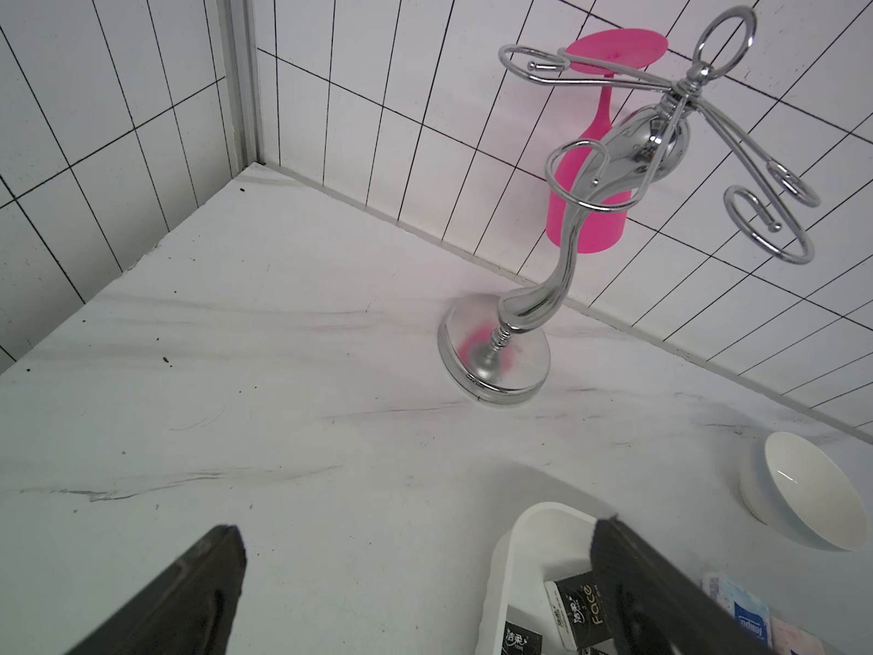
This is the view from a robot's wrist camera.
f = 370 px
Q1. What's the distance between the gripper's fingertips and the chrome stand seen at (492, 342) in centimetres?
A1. 37.0 centimeters.

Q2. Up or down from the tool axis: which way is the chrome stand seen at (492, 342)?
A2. Down.

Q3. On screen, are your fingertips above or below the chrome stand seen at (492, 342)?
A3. Below.

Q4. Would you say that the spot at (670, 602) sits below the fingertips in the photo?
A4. Yes.

